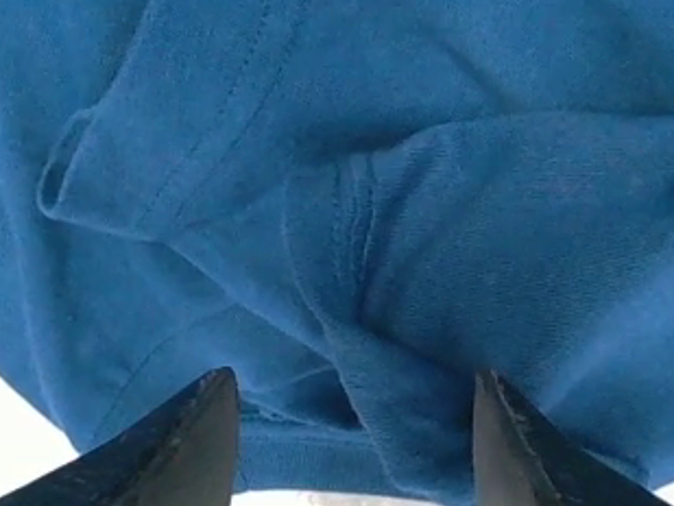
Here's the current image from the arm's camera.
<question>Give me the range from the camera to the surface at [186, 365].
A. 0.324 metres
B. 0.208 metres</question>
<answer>B</answer>
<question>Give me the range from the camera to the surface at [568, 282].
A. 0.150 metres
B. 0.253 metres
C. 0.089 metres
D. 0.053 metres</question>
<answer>A</answer>
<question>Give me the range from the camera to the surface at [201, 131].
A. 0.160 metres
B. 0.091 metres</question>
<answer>A</answer>
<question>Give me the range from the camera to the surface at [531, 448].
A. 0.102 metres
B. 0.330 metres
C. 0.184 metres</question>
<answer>A</answer>
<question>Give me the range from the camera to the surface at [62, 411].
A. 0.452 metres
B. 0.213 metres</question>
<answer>B</answer>
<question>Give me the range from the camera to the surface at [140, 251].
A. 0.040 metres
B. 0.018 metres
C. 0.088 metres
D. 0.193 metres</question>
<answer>D</answer>
